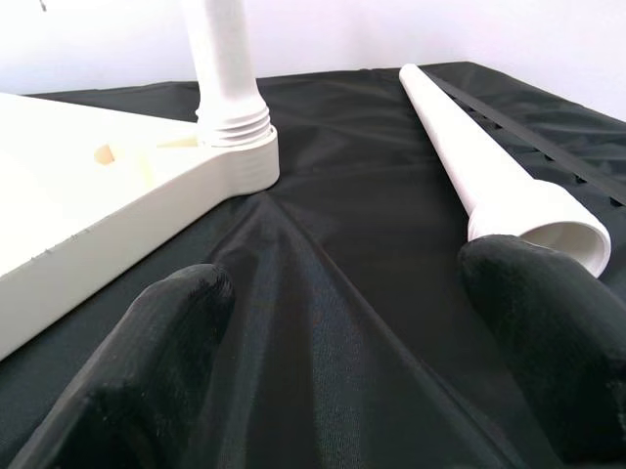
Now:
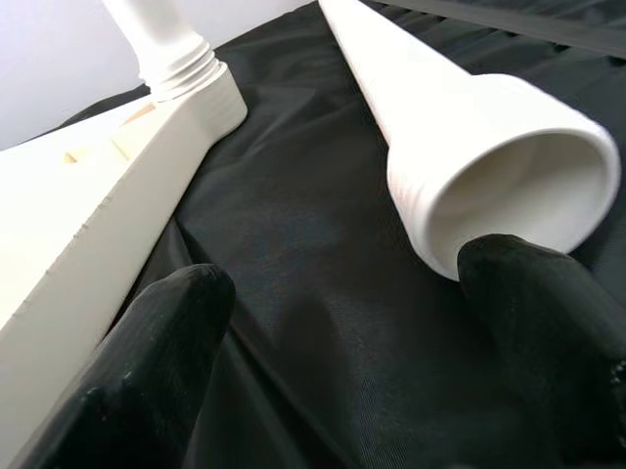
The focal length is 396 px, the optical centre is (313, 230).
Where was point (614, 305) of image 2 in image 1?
on the gripper
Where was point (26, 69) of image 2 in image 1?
[146, 53]
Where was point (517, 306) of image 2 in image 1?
on the gripper
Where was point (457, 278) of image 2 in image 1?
on the gripper
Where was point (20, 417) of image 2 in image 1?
hidden
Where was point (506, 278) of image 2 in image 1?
on the gripper
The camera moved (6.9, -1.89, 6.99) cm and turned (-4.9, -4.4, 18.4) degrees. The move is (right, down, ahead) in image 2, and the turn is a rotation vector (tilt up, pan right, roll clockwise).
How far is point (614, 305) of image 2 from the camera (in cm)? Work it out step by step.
In image 1: it moves with the camera, so can't triangulate
Depth ≈ 6.4 cm
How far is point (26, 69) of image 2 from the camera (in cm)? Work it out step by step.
In image 1: (146, 53)
Lens distortion: small
With the camera's turn undone = (146, 53) rotated by (4.9, 4.4, -18.4) degrees = (123, 77)
Disparity in x = 123 − 26 = 97 px
Pixels from centre = 123 − 313 = -190 px
Depth = (focal length × move right − pixels from centre × move ahead) / disparity = (396 × 6.9 − (-190) × 6.99) / 97 = (2732.4 − (-1328.1)) / 97 = 4060.5 / 97 = 41.9 cm
